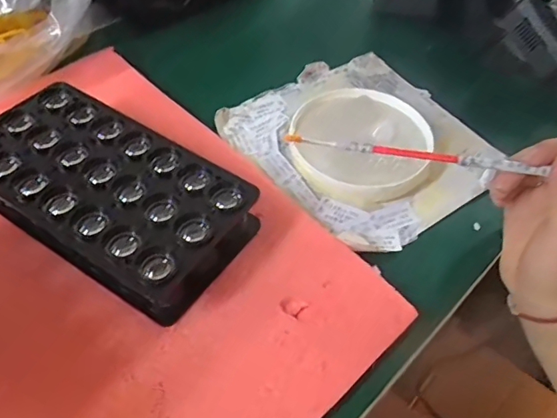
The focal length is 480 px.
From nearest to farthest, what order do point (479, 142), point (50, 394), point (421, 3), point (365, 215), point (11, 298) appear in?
point (50, 394)
point (11, 298)
point (365, 215)
point (479, 142)
point (421, 3)

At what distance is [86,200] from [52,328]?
0.080 metres

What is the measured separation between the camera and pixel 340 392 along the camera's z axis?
280 millimetres

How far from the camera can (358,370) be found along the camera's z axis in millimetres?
287

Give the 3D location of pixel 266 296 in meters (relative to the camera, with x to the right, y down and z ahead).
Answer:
(-0.007, 0.058, 0.319)

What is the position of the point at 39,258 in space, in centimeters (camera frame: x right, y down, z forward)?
(-15.6, 3.3, 33.3)

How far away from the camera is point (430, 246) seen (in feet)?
1.173

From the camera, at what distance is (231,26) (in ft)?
1.891

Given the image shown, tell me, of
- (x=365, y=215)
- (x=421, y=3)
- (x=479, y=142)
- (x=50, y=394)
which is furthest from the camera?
(x=421, y=3)

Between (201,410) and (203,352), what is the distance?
0.033 m

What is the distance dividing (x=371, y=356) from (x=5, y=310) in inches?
8.85

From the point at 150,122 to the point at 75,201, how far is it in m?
0.125

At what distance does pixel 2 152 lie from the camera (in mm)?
347

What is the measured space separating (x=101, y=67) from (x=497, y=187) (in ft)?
1.194

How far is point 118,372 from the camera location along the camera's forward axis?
0.288m

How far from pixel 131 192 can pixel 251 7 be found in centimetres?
34.8

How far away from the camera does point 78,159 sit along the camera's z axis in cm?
34.4

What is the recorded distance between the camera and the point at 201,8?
0.559 metres

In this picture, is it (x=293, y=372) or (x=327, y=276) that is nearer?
(x=293, y=372)

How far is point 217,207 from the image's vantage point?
0.322 meters

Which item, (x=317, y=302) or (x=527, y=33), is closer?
(x=317, y=302)

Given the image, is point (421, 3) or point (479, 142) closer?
point (479, 142)

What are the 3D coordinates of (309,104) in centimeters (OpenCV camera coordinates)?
(2.7, -9.1, 42.3)
